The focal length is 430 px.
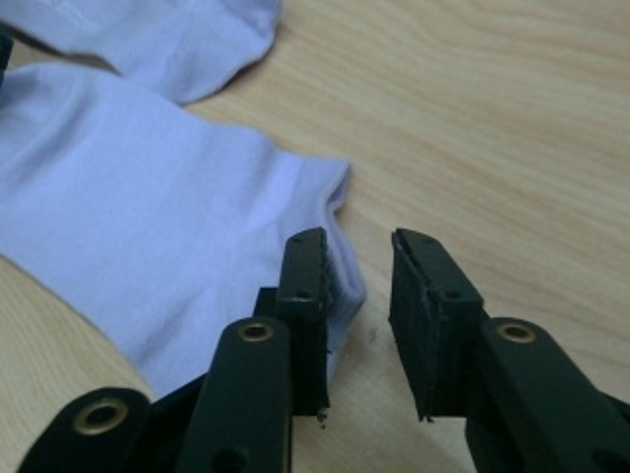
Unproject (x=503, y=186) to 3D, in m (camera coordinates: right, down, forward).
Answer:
(0.062, -0.017, 0.141)

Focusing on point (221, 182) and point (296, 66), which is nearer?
point (221, 182)

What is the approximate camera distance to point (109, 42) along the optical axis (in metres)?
0.194

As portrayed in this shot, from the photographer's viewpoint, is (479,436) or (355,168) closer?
(479,436)

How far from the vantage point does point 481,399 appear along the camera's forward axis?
0.069 metres

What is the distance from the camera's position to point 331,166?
0.483 feet

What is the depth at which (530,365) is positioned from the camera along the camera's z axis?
0.060 m

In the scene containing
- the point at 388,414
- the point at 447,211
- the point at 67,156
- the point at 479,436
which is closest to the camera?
the point at 479,436

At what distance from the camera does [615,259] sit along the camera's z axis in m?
0.125

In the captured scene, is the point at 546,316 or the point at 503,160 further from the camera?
the point at 503,160

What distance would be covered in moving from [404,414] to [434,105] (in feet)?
0.358

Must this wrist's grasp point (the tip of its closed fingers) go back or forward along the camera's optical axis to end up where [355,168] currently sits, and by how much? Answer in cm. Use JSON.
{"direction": "forward", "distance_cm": 3.9}

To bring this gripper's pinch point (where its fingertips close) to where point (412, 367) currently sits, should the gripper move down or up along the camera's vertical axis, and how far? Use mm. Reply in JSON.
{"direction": "down", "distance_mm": 19}

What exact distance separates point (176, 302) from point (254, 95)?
0.094 meters

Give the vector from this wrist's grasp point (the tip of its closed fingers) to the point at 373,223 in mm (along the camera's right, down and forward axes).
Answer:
(8, -11, 29)

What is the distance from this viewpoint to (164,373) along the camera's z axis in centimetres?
10.6

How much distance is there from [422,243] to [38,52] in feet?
0.694

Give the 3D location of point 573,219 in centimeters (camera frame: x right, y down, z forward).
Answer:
(8.1, -0.5, 13.2)

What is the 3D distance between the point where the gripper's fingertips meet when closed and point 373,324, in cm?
2.2

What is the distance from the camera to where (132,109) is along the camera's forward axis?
173 millimetres

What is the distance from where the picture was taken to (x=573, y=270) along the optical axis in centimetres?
12.5

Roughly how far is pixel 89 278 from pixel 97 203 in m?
0.033

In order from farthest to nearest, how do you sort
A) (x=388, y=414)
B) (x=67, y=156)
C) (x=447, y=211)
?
(x=67, y=156), (x=447, y=211), (x=388, y=414)

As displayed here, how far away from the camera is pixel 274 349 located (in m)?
0.065

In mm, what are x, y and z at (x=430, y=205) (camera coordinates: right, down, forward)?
(38, -10, 141)

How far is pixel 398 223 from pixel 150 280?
0.079 metres
